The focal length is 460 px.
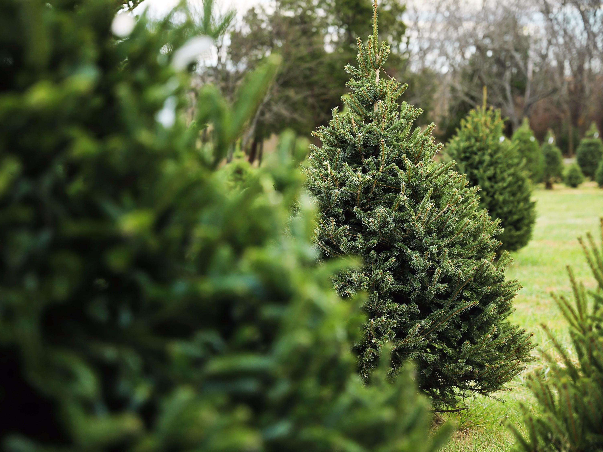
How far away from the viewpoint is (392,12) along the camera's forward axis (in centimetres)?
3068

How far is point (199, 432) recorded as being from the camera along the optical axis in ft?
2.83

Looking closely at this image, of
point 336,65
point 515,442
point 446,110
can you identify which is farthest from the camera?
point 446,110

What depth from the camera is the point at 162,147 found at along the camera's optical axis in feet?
3.27

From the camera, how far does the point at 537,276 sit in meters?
9.48

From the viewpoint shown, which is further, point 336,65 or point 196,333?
point 336,65

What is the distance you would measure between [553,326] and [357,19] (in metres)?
26.8

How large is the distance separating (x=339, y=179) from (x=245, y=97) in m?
2.15

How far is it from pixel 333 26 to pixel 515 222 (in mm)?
24084

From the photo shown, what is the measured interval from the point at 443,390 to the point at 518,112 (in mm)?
45117

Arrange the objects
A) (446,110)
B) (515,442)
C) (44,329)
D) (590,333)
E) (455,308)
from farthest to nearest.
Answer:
(446,110) > (515,442) > (455,308) > (590,333) > (44,329)

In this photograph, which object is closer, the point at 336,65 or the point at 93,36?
the point at 93,36

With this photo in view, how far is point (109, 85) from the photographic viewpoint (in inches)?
46.3

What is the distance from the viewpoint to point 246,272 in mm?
1070

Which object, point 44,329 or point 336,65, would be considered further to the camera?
point 336,65

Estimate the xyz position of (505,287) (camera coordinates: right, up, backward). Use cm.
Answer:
(148, -45, -337)

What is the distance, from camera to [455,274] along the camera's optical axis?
311 centimetres

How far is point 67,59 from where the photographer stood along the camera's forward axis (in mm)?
1034

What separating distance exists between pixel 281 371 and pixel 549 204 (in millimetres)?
22031

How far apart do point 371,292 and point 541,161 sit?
24021mm

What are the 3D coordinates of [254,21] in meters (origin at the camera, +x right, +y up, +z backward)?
(-2.46, 10.71, -23.94)

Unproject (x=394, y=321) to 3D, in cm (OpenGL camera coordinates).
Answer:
(62, -64, -309)

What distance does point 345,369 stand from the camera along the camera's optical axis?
4.17ft
